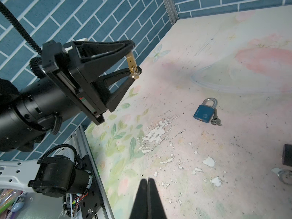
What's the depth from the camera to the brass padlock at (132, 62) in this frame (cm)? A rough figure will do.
17 centimetres.

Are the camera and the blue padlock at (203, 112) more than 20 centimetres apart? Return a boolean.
True

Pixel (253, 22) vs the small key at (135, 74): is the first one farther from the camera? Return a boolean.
True

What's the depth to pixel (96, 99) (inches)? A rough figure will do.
6 inches.

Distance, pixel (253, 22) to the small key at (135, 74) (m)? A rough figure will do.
0.44 metres.

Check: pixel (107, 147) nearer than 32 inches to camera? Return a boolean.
True

